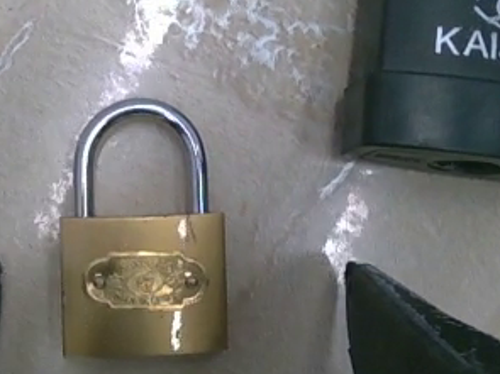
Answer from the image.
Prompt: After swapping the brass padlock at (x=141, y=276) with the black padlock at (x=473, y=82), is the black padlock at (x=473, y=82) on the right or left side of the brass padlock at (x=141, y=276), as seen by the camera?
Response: left

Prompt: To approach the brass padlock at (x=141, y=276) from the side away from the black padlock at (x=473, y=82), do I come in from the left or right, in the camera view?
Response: left

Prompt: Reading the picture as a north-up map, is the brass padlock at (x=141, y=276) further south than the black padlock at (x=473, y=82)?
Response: yes

